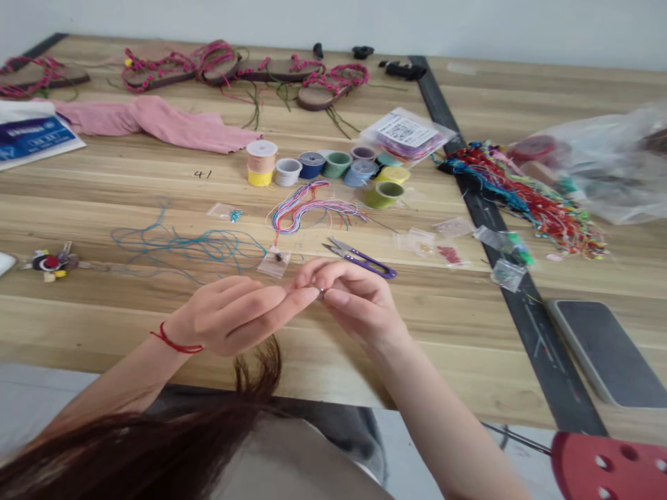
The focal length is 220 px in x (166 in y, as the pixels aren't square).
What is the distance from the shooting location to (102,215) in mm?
257

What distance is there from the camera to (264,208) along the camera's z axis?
1.198 feet

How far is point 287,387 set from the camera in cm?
24.4

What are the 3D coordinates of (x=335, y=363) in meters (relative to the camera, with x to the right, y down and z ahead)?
(0.000, 0.184, 0.283)

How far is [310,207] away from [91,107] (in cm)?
56.4

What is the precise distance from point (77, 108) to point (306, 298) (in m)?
0.712

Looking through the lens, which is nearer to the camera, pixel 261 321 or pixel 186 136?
pixel 261 321

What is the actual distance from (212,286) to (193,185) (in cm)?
32.3

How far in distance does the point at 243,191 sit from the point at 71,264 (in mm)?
320

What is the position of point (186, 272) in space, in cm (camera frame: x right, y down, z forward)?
(-21.0, 4.5, 26.9)

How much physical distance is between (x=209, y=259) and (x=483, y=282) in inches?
16.38

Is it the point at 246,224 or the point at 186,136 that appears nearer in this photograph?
the point at 246,224

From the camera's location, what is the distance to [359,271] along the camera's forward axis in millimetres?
207

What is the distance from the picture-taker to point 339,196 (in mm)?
427

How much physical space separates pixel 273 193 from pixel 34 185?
1.480ft

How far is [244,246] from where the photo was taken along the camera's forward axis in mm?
317

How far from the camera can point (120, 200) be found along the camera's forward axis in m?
0.280

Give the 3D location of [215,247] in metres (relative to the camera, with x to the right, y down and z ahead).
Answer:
(-0.179, -0.007, 0.302)

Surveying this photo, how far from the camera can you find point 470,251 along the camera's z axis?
45.1cm

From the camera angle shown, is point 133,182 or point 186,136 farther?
point 186,136

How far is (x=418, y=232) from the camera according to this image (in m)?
0.438
